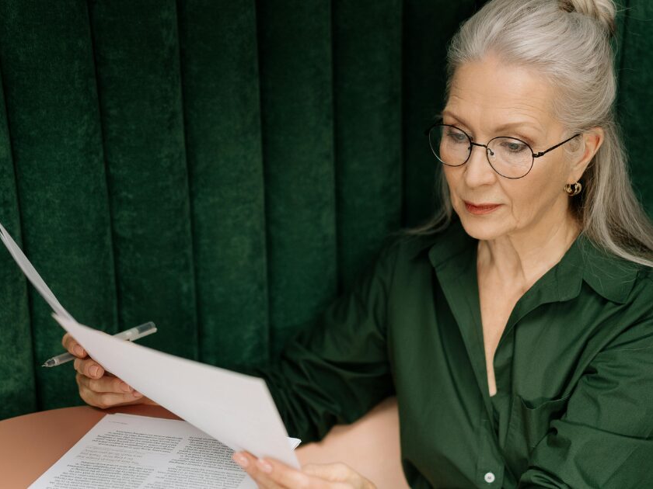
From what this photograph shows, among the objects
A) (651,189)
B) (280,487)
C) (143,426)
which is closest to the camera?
(280,487)

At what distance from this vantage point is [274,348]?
67.8 inches

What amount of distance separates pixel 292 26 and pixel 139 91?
299 millimetres

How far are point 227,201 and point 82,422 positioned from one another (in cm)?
46

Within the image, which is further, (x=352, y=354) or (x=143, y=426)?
(x=352, y=354)

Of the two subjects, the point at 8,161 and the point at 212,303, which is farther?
the point at 212,303

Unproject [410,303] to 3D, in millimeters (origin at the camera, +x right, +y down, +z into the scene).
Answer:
(147, 104, 1541)

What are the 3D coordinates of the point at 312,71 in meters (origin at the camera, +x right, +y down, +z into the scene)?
(-0.02, -0.31, 1.58)

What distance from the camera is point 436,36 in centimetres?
166

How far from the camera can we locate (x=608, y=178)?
1427mm

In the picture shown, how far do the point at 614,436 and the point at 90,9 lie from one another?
3.32 ft

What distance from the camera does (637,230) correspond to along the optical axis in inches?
57.5

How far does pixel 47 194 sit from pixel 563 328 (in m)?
0.84

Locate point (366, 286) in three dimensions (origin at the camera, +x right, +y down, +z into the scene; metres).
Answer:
(0.07, 0.08, 1.62)

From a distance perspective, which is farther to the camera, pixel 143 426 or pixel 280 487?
pixel 143 426

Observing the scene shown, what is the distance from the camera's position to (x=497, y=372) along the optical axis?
55.6 inches

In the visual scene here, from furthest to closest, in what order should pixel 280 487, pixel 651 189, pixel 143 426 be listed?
1. pixel 651 189
2. pixel 143 426
3. pixel 280 487

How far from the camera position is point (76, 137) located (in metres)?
1.40

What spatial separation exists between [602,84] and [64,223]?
88 centimetres

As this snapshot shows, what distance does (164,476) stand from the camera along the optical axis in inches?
45.8

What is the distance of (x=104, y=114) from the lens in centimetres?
144

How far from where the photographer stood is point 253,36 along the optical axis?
1502mm

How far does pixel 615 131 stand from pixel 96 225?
2.84 feet
